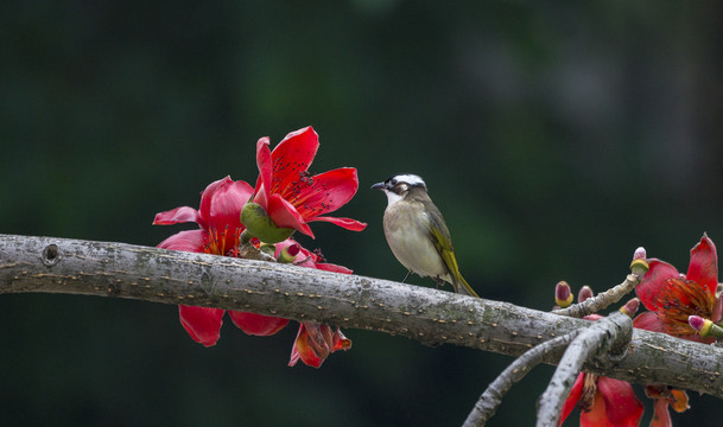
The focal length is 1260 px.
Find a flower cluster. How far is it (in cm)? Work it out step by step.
Pixel: (262, 222)
Edges: (243, 331), (293, 132)
Span in the image = sqrt((293 - 243)^2 + (331 - 132)^2) = 205 px
Actual span: about 22.3 cm
Depth = focal length * actual span / span in the image = 1260 * 22.3 / 205 = 137.1 cm
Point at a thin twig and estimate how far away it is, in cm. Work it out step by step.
Pixel: (601, 299)
Edges: (555, 313), (639, 281)
Span in the image = sqrt((639 - 555)^2 + (313 - 281)^2) = 90 px
Actual span: about 9.9 cm
Depth = focal length * actual span / span in the image = 1260 * 9.9 / 90 = 138.6 cm
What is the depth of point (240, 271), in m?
1.27
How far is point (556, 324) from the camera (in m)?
1.28
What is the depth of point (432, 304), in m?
1.29
